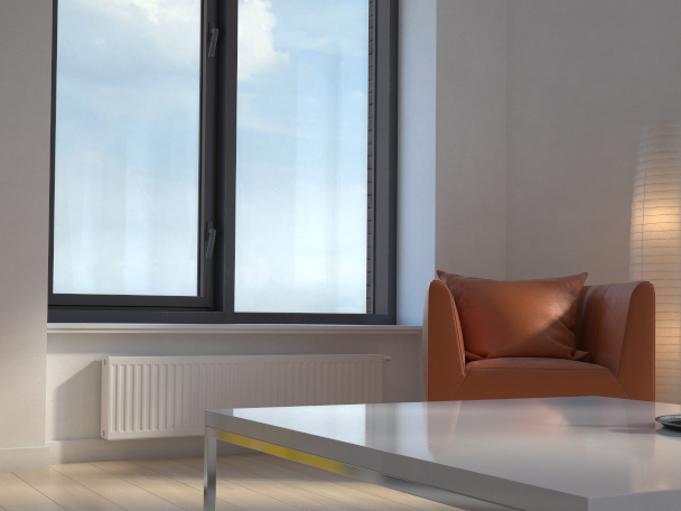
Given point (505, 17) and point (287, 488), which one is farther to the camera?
point (505, 17)

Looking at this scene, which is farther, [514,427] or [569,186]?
[569,186]

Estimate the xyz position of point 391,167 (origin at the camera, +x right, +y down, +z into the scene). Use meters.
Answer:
(0.27, -0.47, 5.33)

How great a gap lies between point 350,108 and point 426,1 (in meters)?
0.67

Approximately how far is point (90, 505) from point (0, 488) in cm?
50

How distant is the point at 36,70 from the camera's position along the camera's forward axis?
4050 mm

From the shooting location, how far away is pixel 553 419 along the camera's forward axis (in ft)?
6.46

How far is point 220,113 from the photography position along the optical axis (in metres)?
4.91

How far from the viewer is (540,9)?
530 centimetres

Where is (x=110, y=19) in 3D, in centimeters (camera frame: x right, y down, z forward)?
(-110, -112, 471)

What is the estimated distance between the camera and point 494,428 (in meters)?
1.79

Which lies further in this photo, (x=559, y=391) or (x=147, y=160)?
(x=147, y=160)

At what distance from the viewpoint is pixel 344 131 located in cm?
534

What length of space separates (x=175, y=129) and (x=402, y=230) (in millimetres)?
1312

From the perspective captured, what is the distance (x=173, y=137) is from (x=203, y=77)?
0.34 metres

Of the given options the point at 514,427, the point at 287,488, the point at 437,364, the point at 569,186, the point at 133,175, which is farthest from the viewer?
the point at 569,186

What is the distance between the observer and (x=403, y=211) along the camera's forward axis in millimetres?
5286

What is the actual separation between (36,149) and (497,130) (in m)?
2.42

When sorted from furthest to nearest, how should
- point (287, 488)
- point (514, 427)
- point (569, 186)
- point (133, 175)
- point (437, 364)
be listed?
point (569, 186)
point (133, 175)
point (437, 364)
point (287, 488)
point (514, 427)

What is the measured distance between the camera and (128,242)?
4.70 metres

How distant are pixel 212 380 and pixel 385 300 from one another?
124 cm

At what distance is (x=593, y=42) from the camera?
5.22 metres

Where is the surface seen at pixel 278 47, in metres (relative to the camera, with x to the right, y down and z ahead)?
(-0.32, -1.07, 5.16)
